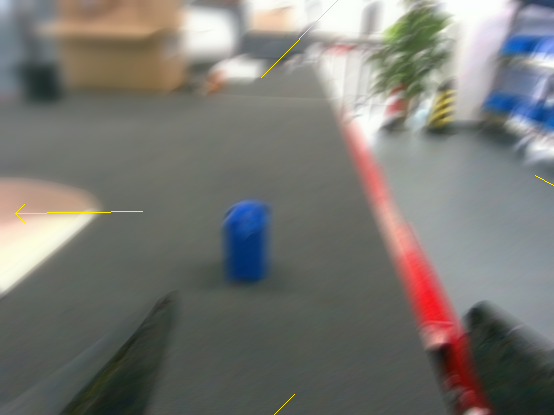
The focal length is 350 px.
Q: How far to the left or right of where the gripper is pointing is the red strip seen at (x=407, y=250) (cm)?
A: For the red strip seen at (x=407, y=250): 16.5 cm right.
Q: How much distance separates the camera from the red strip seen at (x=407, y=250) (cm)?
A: About 49.9 cm.
